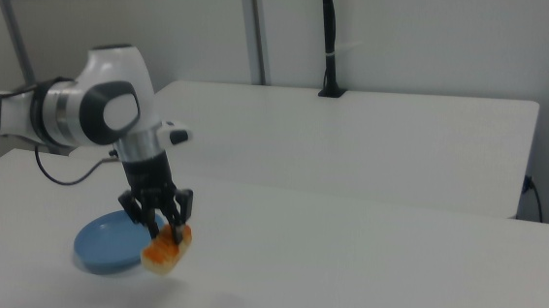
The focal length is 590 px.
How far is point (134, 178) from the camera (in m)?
0.973
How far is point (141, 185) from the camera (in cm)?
97.5
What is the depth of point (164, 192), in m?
1.000
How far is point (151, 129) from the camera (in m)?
0.937
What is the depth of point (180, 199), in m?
0.995
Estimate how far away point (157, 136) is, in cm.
94.5
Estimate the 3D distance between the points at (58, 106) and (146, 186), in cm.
20.3
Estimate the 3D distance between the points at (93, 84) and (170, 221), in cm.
28.7
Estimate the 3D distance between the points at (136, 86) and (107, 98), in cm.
7.9
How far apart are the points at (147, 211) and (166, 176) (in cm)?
8.1
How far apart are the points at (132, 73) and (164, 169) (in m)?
0.170
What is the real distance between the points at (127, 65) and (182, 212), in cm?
26.3
